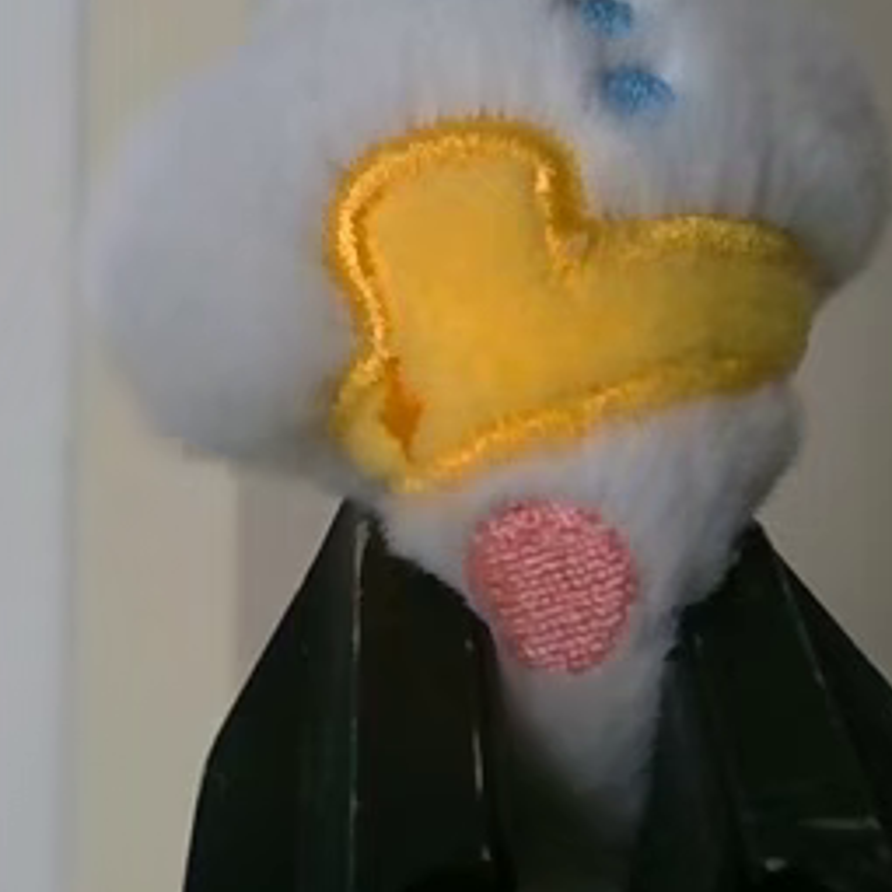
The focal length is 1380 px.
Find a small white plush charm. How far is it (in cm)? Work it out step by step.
Location: (498, 208)
Edge pixels: (95, 221), (768, 489)
Size in the image = √((768 − 95)² + (489 − 221)²) = 724 px
Actual size ≈ 4.0 cm
Depth = focal length × actual size / size in the image = 1380 × 4.0 / 724 = 7.6 cm
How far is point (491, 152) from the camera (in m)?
0.070
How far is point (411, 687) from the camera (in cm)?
6.5
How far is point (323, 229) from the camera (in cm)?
7.2
